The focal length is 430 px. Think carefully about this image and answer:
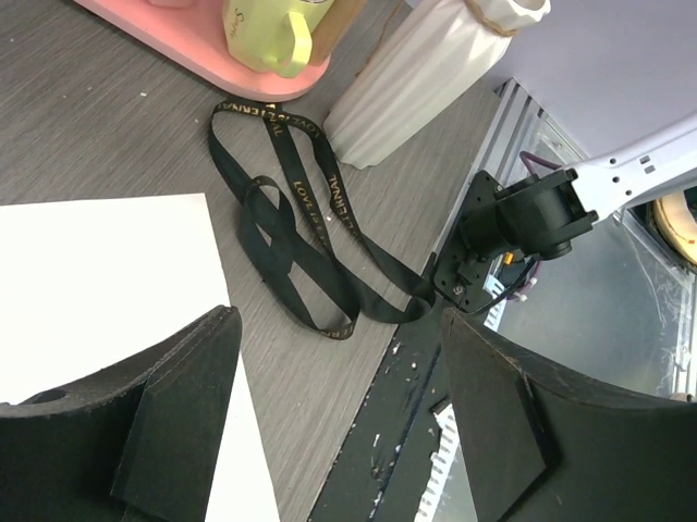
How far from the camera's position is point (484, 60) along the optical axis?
326 mm

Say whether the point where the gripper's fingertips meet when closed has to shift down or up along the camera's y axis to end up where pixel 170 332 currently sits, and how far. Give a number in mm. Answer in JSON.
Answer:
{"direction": "down", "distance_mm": 39}

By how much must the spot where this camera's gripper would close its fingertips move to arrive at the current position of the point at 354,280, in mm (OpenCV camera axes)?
(8, -1, 284)

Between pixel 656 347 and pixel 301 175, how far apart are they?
650 mm

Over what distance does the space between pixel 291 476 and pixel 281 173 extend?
29.0 centimetres

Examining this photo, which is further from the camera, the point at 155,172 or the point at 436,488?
the point at 436,488

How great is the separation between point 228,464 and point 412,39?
376mm

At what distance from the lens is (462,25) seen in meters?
0.307

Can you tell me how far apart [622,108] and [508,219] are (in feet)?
1.250

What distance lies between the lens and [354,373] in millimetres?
427

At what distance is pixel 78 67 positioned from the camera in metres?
0.369

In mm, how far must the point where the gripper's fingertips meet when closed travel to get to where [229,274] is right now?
263

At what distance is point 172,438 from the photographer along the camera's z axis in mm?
91

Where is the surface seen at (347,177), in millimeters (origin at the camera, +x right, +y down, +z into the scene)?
(-2, -96, 481)

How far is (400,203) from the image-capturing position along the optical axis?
20.07 inches

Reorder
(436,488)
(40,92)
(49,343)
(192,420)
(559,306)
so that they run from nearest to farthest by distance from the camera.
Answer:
1. (192,420)
2. (49,343)
3. (40,92)
4. (436,488)
5. (559,306)

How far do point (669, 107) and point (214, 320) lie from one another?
0.757 metres

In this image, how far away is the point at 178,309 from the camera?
0.360 meters

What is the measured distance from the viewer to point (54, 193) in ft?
1.107

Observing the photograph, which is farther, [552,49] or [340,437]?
[552,49]

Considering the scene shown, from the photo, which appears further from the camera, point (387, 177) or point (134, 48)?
point (387, 177)

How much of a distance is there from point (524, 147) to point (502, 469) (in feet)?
2.142

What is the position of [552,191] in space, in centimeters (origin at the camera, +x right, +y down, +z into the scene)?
(19.9, -7.0, 41.6)

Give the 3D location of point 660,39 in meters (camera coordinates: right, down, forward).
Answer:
(0.414, -0.298, 0.564)

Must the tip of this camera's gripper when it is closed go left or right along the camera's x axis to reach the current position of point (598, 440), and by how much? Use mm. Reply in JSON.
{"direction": "right", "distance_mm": 37}

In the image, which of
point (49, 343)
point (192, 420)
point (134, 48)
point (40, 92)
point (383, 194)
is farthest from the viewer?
point (383, 194)

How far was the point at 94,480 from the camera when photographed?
0.063m
